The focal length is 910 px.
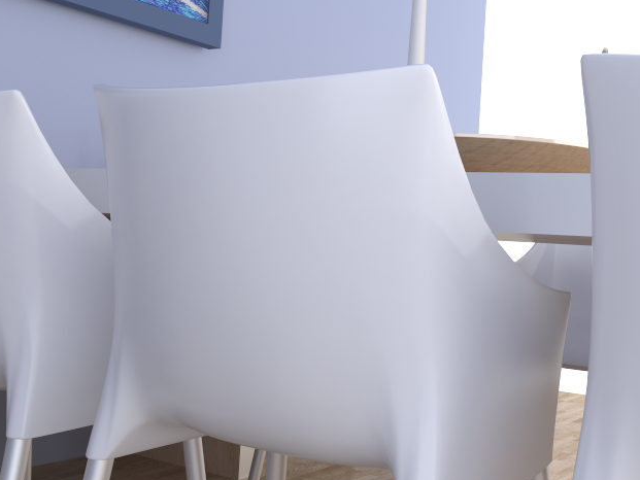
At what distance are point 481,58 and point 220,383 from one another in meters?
3.72

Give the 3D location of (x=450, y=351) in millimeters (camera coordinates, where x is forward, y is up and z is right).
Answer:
(846, -104, 122)

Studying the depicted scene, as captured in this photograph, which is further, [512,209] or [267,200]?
[512,209]

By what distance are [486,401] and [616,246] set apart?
0.26m

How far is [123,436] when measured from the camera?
1.07 metres

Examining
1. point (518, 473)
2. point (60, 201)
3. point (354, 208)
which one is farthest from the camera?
point (60, 201)

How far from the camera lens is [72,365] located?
121 centimetres

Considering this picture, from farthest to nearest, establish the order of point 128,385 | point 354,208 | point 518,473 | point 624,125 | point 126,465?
point 126,465, point 128,385, point 518,473, point 354,208, point 624,125

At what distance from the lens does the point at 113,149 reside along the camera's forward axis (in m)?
1.00

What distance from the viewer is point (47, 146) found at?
1169 mm

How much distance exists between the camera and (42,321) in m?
1.18

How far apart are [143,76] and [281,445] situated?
6.27ft

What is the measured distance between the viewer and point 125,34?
2599 millimetres

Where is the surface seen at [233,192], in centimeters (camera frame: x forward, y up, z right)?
(87, 5, -8)

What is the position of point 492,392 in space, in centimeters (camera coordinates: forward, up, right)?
(91, -15, 17)

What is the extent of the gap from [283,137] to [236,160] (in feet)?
0.18

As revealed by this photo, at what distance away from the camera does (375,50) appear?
11.9 ft

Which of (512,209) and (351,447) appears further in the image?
(512,209)

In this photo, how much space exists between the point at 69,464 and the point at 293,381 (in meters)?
1.77

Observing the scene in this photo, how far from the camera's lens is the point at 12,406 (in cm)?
116

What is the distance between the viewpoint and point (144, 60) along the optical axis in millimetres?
2660

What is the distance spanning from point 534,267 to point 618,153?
1496 mm

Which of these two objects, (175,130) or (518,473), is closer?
(175,130)
